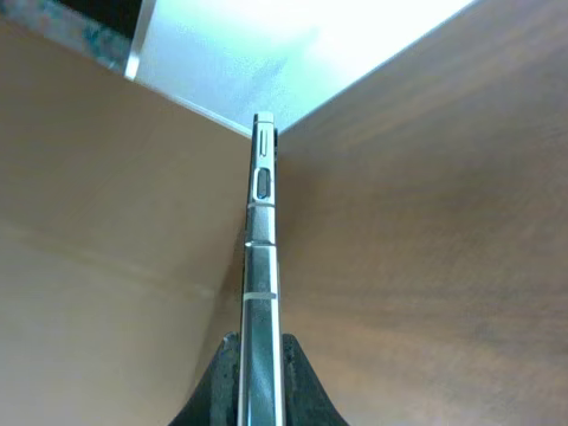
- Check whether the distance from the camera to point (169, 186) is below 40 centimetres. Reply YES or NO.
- NO.
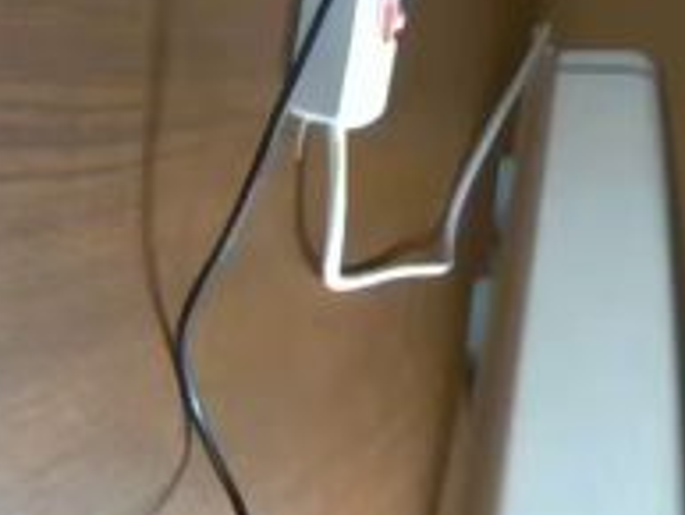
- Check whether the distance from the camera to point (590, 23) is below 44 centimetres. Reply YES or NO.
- NO.
